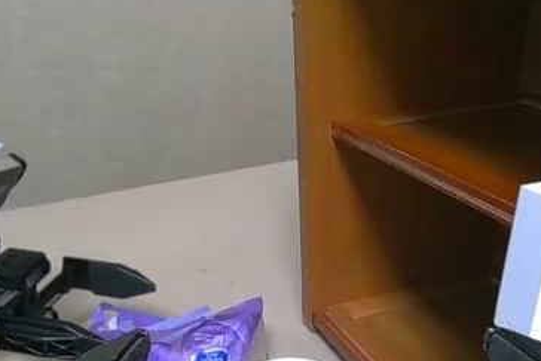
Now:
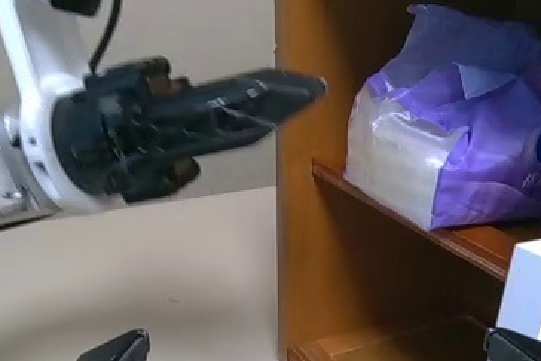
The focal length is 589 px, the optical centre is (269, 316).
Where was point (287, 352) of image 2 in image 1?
[312, 317]
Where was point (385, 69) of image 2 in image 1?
moved
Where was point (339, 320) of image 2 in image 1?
[363, 283]
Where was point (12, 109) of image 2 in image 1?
moved
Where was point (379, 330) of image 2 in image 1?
[404, 294]
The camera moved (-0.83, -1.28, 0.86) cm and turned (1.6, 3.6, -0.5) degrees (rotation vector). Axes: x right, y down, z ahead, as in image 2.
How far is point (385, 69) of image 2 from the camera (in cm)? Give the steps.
In image 1: it moved, so can't triangulate
Depth ≈ 26.7 cm
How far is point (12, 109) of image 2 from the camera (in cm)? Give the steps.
In image 1: it moved, so can't triangulate
Depth ≈ 28.1 cm
